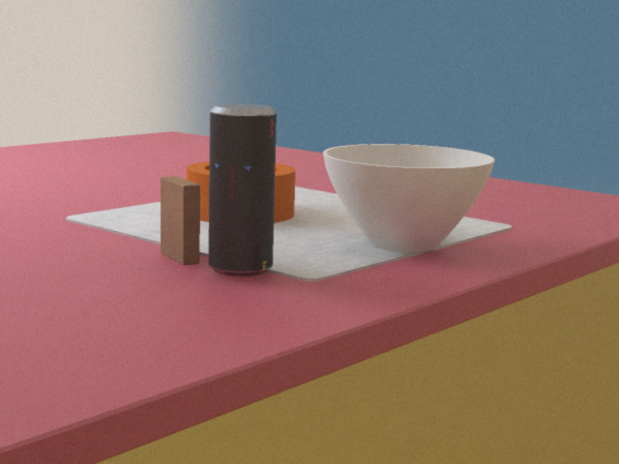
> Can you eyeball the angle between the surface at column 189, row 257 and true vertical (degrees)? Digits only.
0
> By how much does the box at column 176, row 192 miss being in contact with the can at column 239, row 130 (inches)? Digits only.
0.7
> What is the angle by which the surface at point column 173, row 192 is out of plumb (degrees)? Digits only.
0
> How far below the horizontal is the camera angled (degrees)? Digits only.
12
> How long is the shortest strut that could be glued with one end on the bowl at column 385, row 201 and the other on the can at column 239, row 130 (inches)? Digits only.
3.1
